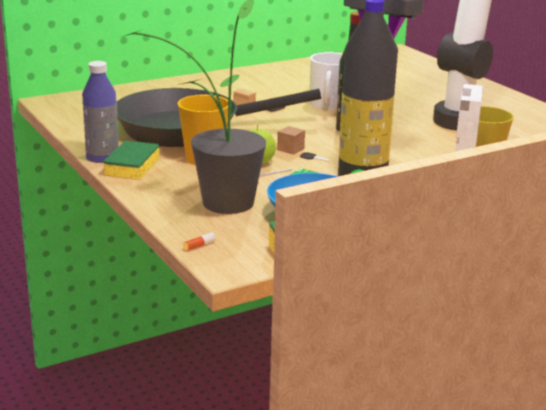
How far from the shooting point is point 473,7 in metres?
1.823

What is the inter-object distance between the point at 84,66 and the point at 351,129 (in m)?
0.723

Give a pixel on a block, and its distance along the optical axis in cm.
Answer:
[291, 140], 175.2 cm

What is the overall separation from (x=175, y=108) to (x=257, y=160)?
50.3 cm

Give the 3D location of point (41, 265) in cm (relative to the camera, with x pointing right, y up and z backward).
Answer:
(-52.9, -13.7, -218.3)

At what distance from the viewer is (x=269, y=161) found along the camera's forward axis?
5.601 ft

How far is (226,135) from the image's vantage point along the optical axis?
1511 millimetres

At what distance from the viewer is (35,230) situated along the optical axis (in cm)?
214.1

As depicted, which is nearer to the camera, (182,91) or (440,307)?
(440,307)

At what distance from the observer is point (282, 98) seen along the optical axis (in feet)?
6.123

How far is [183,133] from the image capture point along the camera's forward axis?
169.0 cm

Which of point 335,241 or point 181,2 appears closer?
point 335,241

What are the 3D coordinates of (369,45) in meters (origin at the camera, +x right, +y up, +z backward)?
(0.156, 0.256, -1.537)

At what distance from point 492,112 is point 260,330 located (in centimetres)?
97.1

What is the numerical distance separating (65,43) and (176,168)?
50.1 cm

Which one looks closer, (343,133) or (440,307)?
(440,307)

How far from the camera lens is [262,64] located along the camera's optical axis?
2275 millimetres

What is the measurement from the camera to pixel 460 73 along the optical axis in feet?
6.127

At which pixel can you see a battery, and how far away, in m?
(199, 241), 1.413 m
